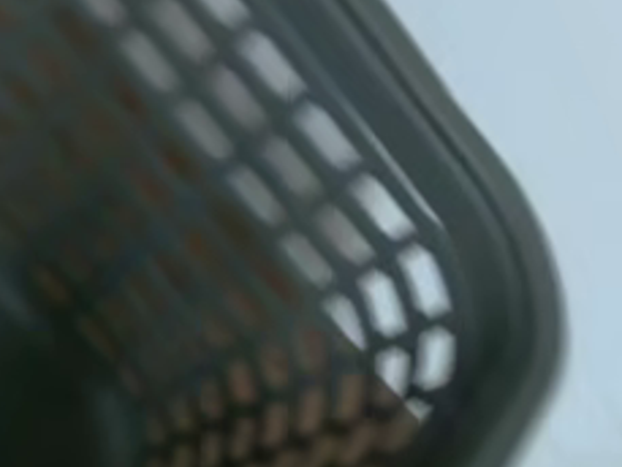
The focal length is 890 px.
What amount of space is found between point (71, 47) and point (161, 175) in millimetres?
64

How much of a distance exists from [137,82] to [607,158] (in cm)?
27.0

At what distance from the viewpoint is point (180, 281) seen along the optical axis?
41.7 centimetres

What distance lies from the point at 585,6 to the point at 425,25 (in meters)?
0.093

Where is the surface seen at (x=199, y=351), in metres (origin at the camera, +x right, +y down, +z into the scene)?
(-0.053, 0.057, 0.427)

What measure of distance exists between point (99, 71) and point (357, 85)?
0.118 m

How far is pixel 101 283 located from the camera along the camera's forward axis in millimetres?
442

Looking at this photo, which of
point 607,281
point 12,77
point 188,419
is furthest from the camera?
point 607,281

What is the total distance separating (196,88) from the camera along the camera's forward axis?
14.50 inches

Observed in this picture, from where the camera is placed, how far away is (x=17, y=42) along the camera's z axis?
39.4 cm

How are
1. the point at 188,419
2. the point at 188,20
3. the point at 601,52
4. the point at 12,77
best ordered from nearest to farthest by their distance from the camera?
1. the point at 188,20
2. the point at 12,77
3. the point at 188,419
4. the point at 601,52

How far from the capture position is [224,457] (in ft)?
1.303

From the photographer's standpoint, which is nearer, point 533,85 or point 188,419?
point 188,419

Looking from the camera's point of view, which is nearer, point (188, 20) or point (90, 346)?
point (188, 20)

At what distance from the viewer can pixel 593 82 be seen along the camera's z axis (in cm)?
48.4

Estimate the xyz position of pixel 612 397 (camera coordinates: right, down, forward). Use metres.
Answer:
(0.200, 0.109, 0.565)

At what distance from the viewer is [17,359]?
1.468 feet

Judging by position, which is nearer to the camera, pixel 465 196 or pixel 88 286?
pixel 465 196

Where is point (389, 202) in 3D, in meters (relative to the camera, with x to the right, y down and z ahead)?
(0.031, -0.012, 0.347)

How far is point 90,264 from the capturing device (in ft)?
1.445

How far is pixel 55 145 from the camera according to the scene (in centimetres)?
41.7

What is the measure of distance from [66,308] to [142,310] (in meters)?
0.048

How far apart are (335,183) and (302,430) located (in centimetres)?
10.3
